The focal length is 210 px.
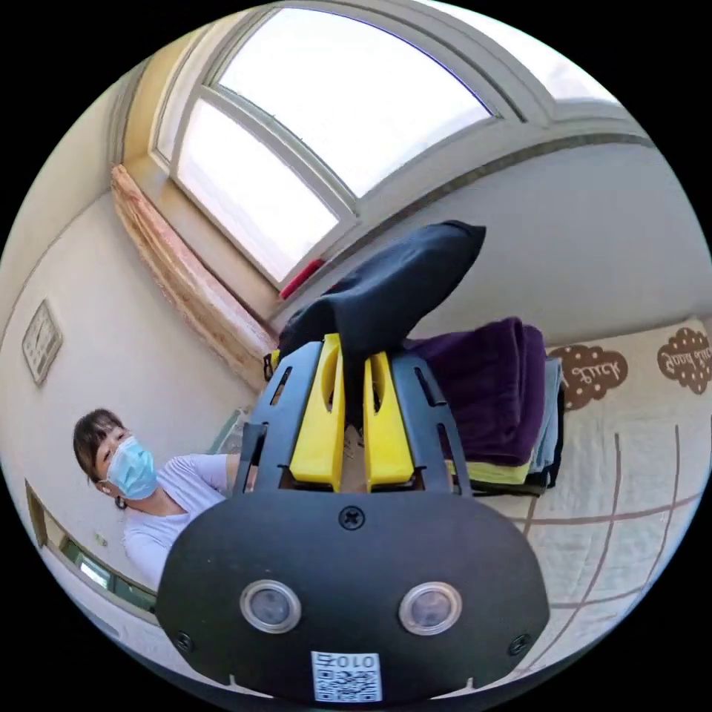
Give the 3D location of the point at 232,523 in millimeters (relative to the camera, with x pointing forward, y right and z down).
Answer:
(40, -34, 43)

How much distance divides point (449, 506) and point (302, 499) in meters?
0.04

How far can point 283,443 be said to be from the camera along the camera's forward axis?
0.07 meters

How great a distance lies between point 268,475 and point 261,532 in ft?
0.07

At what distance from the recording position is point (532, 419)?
222mm

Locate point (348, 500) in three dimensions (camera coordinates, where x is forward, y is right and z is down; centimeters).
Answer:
(4.8, -0.2, 3.7)

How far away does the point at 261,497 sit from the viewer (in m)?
0.05

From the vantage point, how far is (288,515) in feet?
0.14

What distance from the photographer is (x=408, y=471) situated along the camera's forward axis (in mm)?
61

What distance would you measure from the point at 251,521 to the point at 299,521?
0.044 ft

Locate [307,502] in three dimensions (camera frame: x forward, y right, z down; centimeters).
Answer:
(4.7, -1.3, 3.7)

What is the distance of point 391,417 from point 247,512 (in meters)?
0.06

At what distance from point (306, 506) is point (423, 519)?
31 mm

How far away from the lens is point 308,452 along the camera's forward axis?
0.07 metres

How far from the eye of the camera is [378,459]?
0.210 feet

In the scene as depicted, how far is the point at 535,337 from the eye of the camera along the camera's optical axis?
0.911 ft

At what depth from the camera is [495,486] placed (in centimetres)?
28.8
